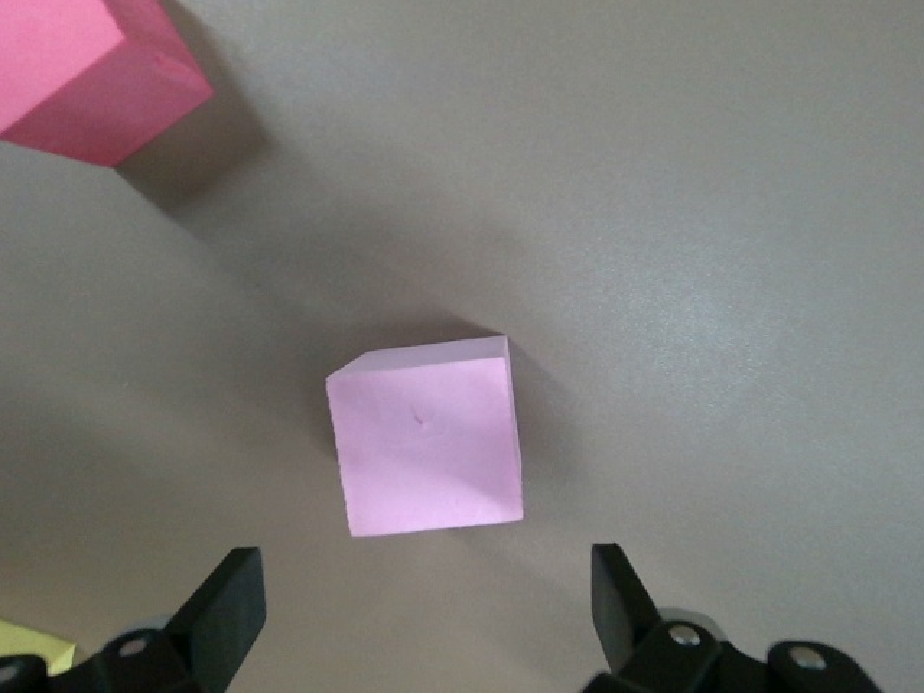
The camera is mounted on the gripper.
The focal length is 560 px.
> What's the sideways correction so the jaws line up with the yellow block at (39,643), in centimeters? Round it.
20 cm left.
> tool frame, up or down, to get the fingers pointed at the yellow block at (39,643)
Move the gripper down.
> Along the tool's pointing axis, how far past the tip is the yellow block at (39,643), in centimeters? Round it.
Looks like 11 cm.
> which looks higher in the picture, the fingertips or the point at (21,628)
The fingertips are higher in the picture.
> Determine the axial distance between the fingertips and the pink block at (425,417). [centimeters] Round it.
Around 3 cm to go.
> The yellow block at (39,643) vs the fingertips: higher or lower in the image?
In the image, the yellow block at (39,643) appears lower than the fingertips.
